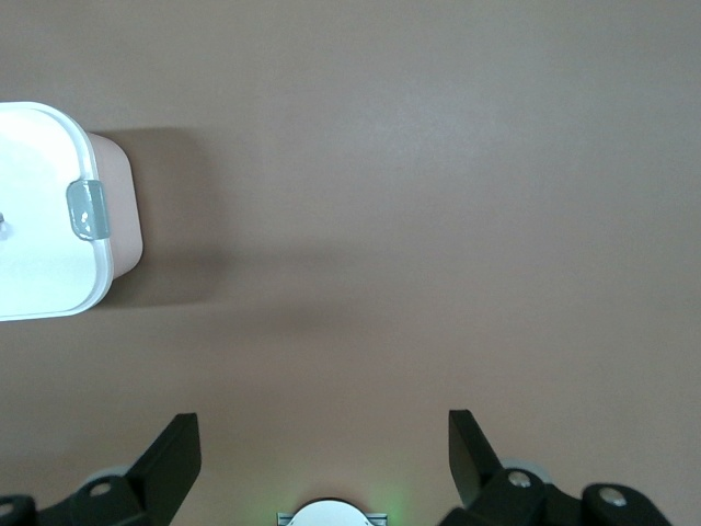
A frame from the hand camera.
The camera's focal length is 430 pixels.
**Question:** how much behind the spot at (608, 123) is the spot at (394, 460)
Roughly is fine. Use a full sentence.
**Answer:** With the spot at (608, 123) set to zero depth, the spot at (394, 460) sits at 110 mm.

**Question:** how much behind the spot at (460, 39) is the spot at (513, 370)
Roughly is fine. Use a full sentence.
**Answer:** With the spot at (460, 39) set to zero depth, the spot at (513, 370) sits at 94 mm.

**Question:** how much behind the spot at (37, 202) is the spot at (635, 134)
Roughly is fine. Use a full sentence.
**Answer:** With the spot at (37, 202) set to zero depth, the spot at (635, 134) sits at 122 mm.

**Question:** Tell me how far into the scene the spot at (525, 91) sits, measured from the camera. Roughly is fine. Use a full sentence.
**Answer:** From where the picture was taken, the spot at (525, 91) is about 577 mm away.

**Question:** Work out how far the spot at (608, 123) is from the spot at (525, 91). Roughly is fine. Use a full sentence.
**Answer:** The actual distance between the spot at (608, 123) and the spot at (525, 91) is close to 126 mm.

